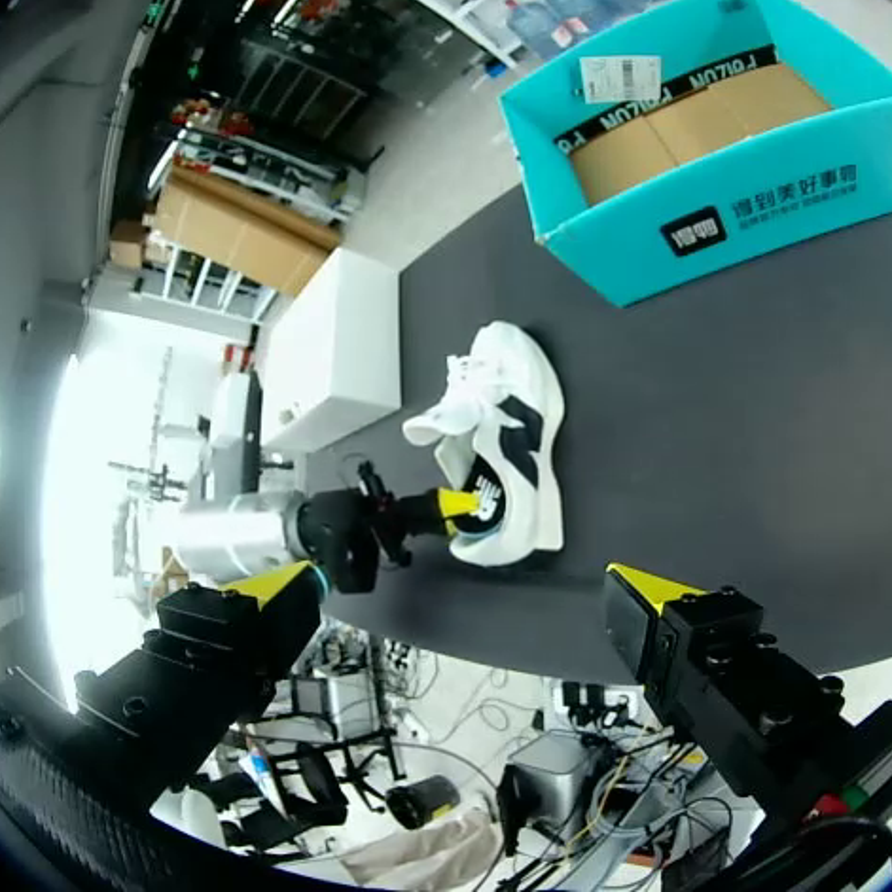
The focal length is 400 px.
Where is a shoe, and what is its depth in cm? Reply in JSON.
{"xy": [495, 419], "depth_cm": 41.5}
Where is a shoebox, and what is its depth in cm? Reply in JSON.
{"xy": [714, 133], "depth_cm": 31.7}
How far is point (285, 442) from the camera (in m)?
0.82
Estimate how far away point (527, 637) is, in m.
0.44
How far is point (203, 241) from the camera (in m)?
2.85
